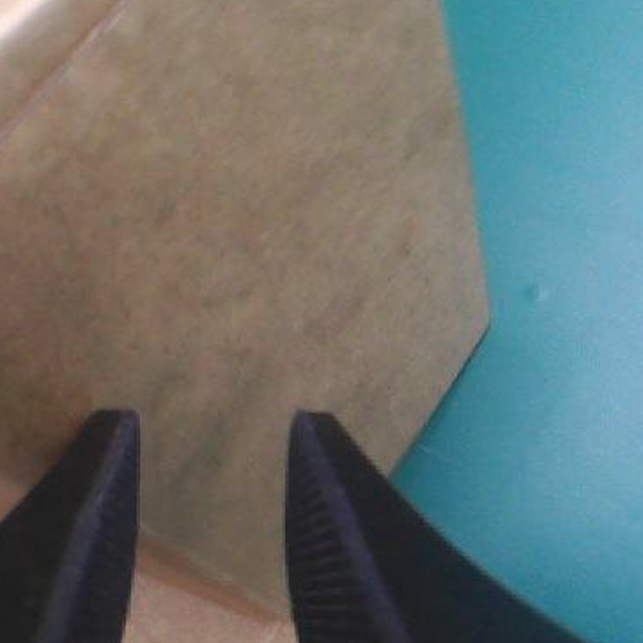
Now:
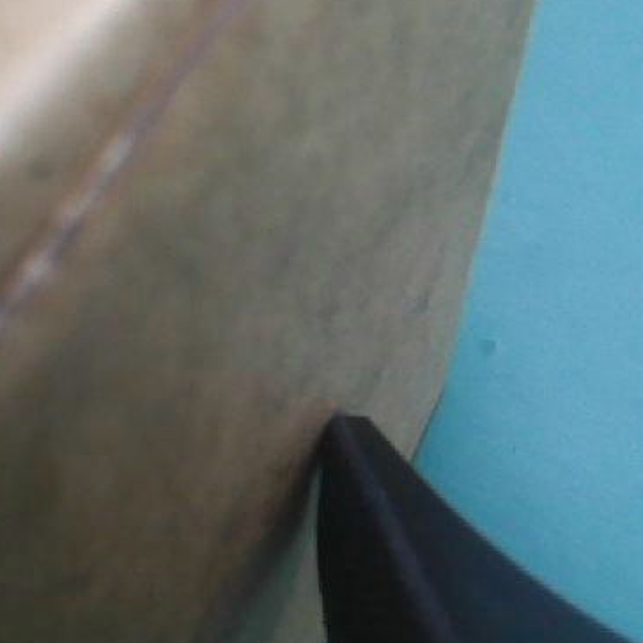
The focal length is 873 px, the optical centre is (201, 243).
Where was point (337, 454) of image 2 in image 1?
on the gripper
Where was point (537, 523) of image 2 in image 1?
[526, 431]
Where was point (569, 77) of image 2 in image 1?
[609, 47]
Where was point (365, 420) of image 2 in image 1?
on the gripper
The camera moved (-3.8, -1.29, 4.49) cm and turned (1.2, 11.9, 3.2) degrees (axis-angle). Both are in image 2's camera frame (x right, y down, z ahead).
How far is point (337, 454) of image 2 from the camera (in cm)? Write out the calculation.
In image 1: it moves with the camera, so can't triangulate
Depth ≈ 10.7 cm
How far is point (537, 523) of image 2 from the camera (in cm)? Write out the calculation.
In image 1: (526, 431)
Lens distortion: small
With the camera's turn undone = (526, 431) rotated by (-1.2, -11.9, -3.2) degrees = (343, 427)
Shift in x = 343 - 537 = -194 px
Pixels from centre = 343 - 201 = 142 px
Depth = (focal length × move right - pixels from centre × move ahead) / shift = (873 × (-3.8) - 142 × 4.49) / (-194) = (-3317.4 - 637.58) / (-194) = -3954.98 / (-194) = 20.4 cm
